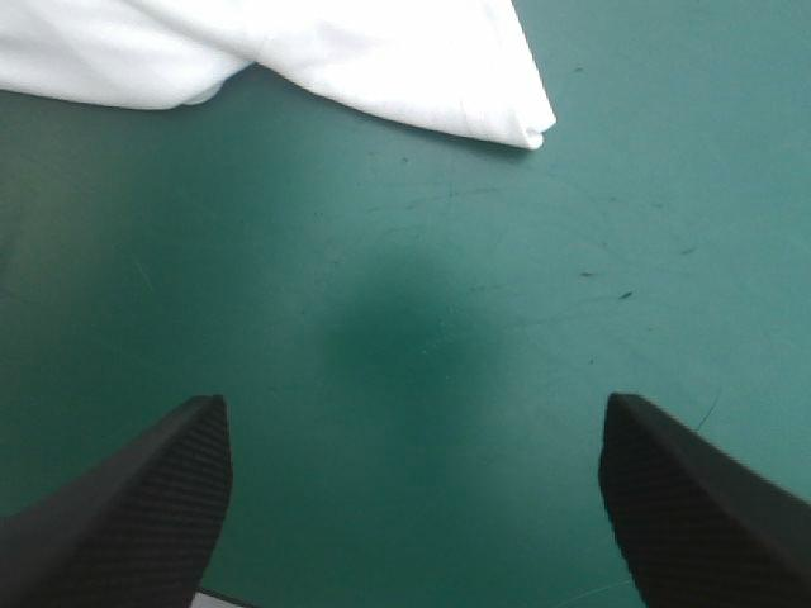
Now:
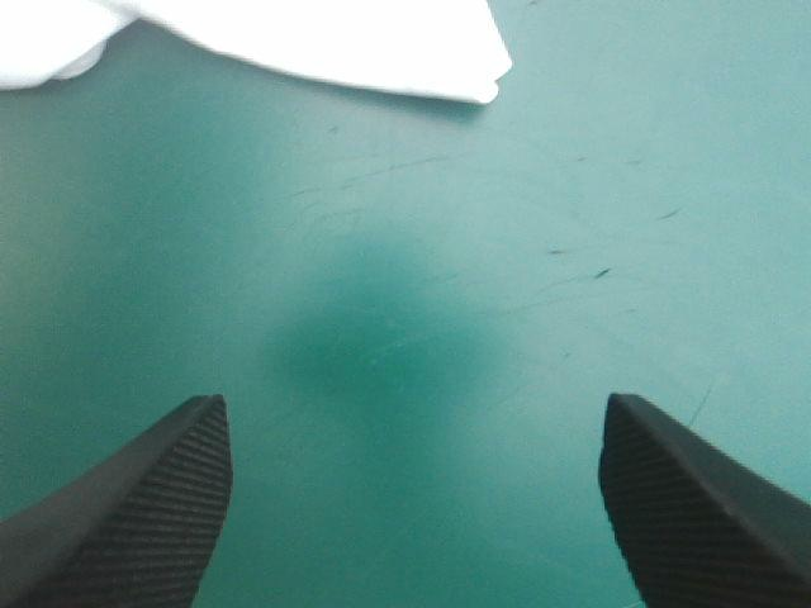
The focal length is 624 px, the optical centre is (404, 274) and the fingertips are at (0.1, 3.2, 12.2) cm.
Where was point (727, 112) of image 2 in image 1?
[743, 169]
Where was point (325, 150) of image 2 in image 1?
[394, 176]
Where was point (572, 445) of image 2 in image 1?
[591, 440]
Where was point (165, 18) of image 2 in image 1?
[276, 62]
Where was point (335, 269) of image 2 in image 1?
[392, 274]
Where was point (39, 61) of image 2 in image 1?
[174, 91]
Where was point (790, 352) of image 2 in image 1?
[790, 373]
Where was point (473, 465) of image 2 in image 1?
[498, 450]
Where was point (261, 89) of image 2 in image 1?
[346, 124]
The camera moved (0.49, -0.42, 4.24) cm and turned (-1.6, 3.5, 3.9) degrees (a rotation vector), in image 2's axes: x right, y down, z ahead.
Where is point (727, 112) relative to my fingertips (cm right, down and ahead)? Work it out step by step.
Same point in image 1: (743, 169)
Lens distortion: small
Without the rotation = (743, 169) rotated by (1.6, -3.5, -3.9) degrees = (689, 133)
Parallax in x = 689 - 727 = -38 px
Pixels from centre = 689 - 404 = 285 px
Depth = (focal length × move right - pixels from centre × move ahead) / parallax = (624 × 0.49 - 285 × 4.24) / (-38) = (305.76 - 1208.4) / (-38) = -902.64 / (-38) = 23.8 cm
Right of the camera = (x - centre x) × depth / focal length = (727 - 404) × 23.8 / 624 = 12.3 cm
Down from the camera = (y - centre y) × depth / focal length = (112 - 274) × 23.8 / 624 = -6.2 cm
Offset = (right, down, depth) - fingertips = (12.3, -6.2, 23.8) - (0.1, 3.2, 12.2) = (12.2, -9.4, 11.6) cm
Between the fingers? no
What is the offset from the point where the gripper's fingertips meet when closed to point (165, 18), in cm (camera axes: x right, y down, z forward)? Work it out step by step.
Same point in image 1: (276, 62)
Lens distortion: small
Without the rotation = (276, 62) rotated by (1.6, -3.5, -3.9) degrees = (219, 50)
Parallax in x = 219 - 165 = 54 px
Pixels from centre = 219 - 404 = -185 px
Depth = (focal length × move right - pixels from centre × move ahead) / parallax = (624 × 0.49 - (-185) × 4.24) / 54 = (305.76 - (-784.4)) / 54 = 1090.16 / 54 = 20.2 cm
Right of the camera ≈ -7.6 cm
Down from the camera ≈ -8.2 cm
Offset = (right, down, depth) - fingertips = (-7.6, -8.2, 20.2) - (0.1, 3.2, 12.2) = (-7.7, -11.4, 8.0) cm
Between the fingers? no
